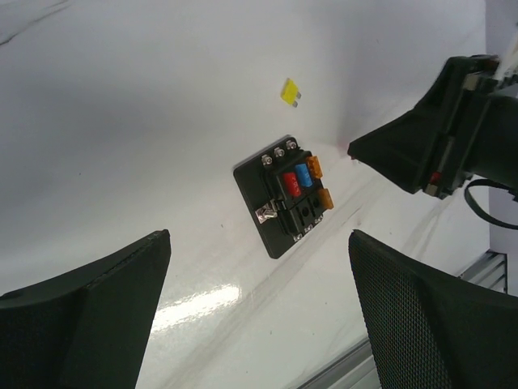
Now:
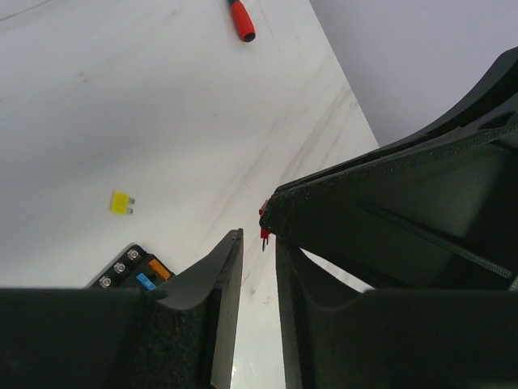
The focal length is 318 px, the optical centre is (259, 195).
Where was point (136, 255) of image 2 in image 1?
[294, 147]
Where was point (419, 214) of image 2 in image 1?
moved
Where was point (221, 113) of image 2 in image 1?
[383, 43]
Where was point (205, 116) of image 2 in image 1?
[371, 40]
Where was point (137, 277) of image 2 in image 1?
[298, 166]
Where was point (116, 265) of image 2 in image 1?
[276, 149]
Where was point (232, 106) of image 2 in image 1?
[393, 40]
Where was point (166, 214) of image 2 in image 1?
[319, 121]
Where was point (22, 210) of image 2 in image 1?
[221, 63]
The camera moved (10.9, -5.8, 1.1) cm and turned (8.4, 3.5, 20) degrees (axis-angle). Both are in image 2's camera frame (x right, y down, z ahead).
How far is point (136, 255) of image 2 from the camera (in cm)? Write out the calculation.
Same point in image 1: (294, 147)
Lens distortion: small
Corrected for the turn = (294, 147) rotated by (-8.4, -3.5, -20) degrees = (264, 188)
Parallax in x = 264 - 136 = 128 px
Pixels from centre = 264 - 259 = 5 px
Depth = (focal length * move right - pixels from centre * move ahead) / parallax = (318 * 10.9 - 5 * 1.1) / 128 = (3466.2 - 5.5) / 128 = 3460.7 / 128 = 27.0 cm
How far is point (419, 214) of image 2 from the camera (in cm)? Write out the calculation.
Same point in image 1: it moved, so can't triangulate
Depth by eye ~ 10.3 cm
